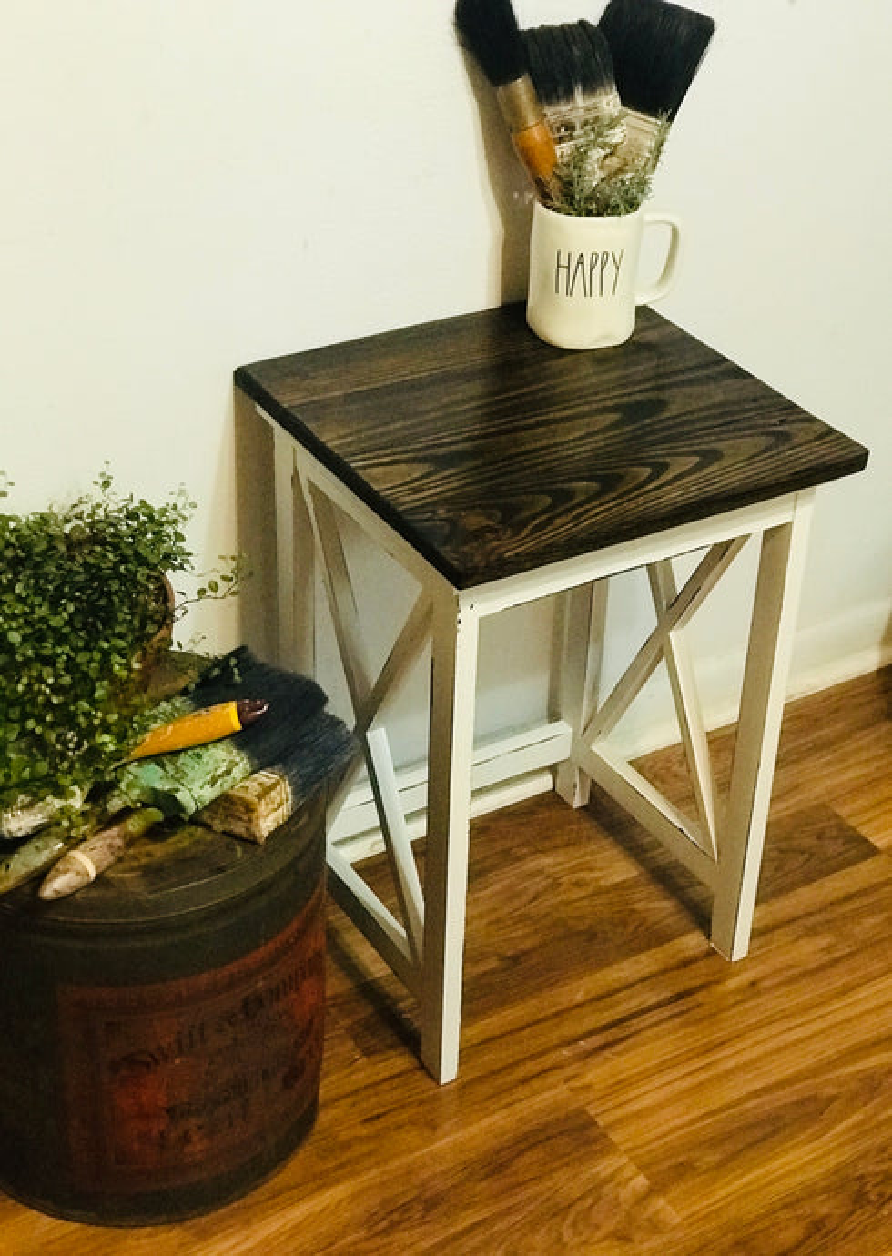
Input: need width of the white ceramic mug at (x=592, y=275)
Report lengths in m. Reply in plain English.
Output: The estimated width of the white ceramic mug at (x=592, y=275) is 0.126 metres.
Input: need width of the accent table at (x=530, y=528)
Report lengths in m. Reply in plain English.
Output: The estimated width of the accent table at (x=530, y=528) is 0.408 metres.
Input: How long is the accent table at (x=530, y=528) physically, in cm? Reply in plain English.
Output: End to end, the accent table at (x=530, y=528) spans about 60.7 centimetres.
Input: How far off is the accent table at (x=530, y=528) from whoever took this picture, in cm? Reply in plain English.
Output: The camera is separated from the accent table at (x=530, y=528) by 181.8 centimetres.
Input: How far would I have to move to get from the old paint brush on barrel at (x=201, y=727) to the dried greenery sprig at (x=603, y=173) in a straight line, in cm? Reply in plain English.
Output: The 3D distance between the old paint brush on barrel at (x=201, y=727) and the dried greenery sprig at (x=603, y=173) comes to 54.9 centimetres.
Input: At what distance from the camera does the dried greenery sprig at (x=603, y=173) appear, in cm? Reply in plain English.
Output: Seen from the camera, the dried greenery sprig at (x=603, y=173) lies at a depth of 197.6 centimetres.
